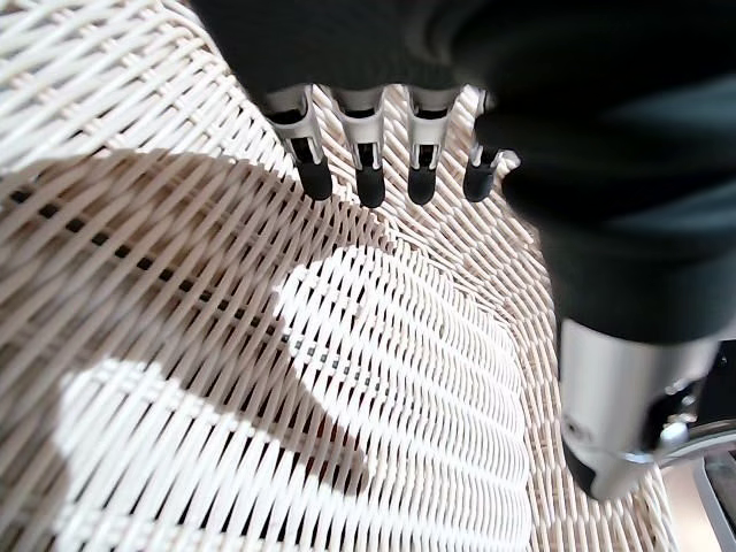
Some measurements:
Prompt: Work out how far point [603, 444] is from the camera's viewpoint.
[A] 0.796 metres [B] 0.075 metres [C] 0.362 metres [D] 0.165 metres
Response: [B]

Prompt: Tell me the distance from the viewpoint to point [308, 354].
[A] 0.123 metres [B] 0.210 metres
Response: [A]

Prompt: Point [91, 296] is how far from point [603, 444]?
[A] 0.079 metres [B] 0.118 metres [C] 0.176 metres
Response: [B]

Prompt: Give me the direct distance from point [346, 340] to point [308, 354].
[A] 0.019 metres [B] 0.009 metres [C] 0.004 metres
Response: [A]

